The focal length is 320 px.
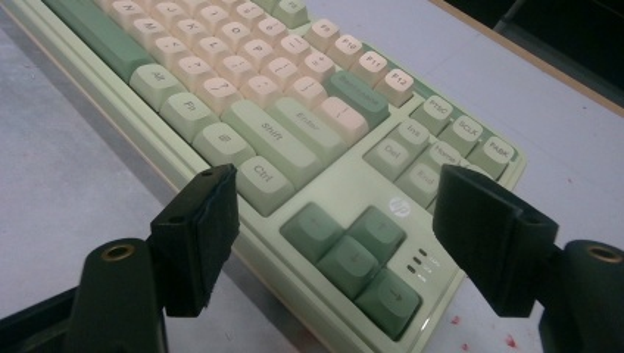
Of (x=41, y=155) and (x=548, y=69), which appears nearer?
(x=41, y=155)

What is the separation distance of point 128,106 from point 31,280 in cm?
7.6

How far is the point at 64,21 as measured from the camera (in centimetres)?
16.4

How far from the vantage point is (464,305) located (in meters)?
0.15

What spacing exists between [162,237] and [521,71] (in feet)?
1.26

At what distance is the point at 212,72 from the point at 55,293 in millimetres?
111

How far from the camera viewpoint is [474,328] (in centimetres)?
14.5

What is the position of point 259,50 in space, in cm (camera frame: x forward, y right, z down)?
(17.5, -2.8, -6.9)

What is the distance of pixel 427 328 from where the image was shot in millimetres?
116

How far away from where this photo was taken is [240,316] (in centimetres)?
12.3

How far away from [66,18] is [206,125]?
3.95 inches

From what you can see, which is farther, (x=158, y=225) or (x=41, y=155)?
(x=41, y=155)

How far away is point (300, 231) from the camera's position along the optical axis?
0.12 metres

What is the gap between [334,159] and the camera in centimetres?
14.9

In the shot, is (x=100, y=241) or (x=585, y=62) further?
(x=585, y=62)

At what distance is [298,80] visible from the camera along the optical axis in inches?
6.79

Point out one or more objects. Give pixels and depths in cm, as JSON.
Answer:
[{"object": "arrow keys", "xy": [353, 261], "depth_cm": 11.6}]

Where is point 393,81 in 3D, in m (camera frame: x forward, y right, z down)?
(0.180, 0.046, -0.053)
